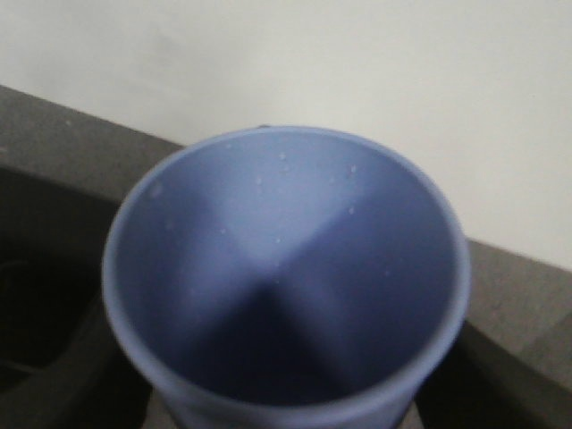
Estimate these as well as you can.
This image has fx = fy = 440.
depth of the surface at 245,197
Approximately 0.129 m
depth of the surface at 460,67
Approximately 0.350 m
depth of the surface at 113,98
Approximately 0.398 m
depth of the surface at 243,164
Approximately 0.124 m
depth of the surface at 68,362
Approximately 0.084 m
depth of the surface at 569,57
Approximately 0.338 m
